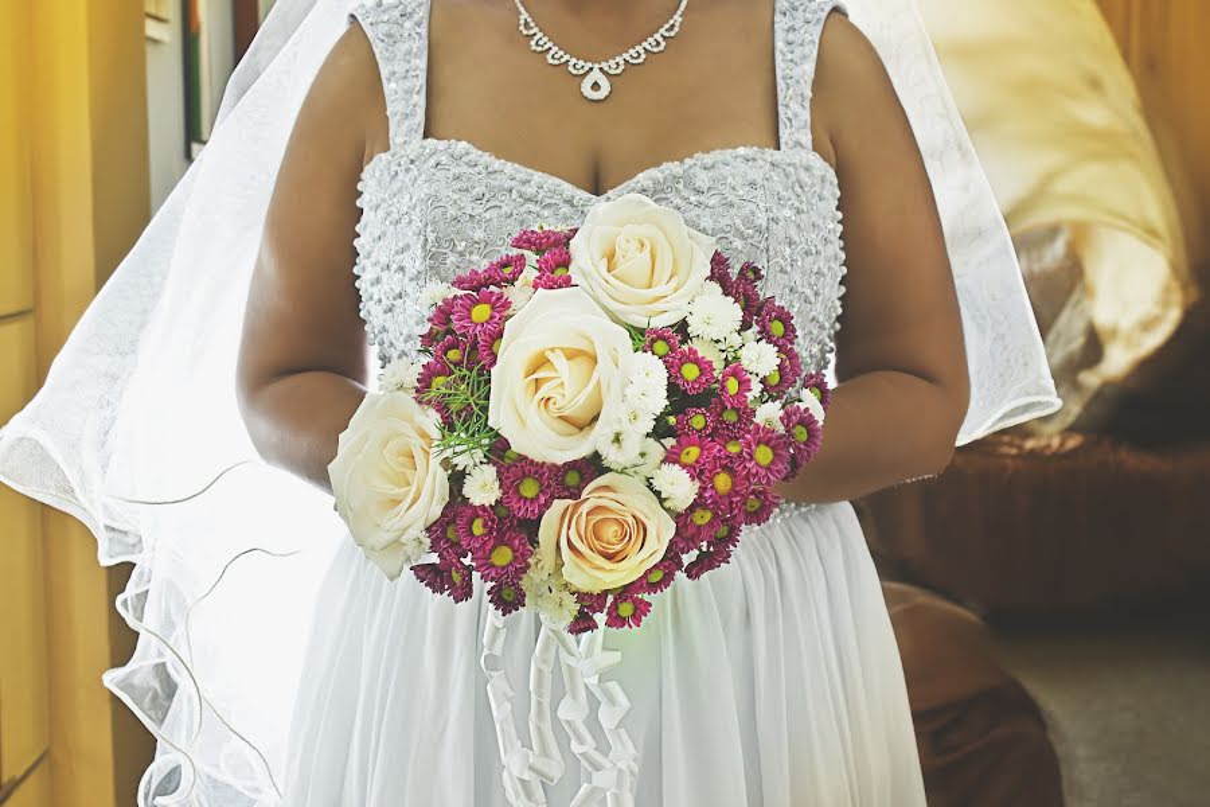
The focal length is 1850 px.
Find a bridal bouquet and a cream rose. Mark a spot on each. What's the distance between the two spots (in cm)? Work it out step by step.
Bridal bouquet: pixel (584, 424), depth ≈ 114.5 cm
Cream rose: pixel (389, 479), depth ≈ 116.1 cm
Difference across the image ≈ 12.7 cm
Depth difference = 116.1 - 114.5 = 1.6 cm
Total distance = √(difference across the image² + depth difference²) = √(12.7² + 1.6²) = 12.8 cm
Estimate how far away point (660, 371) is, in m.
1.143
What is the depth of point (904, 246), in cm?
155.0
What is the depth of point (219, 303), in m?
1.670
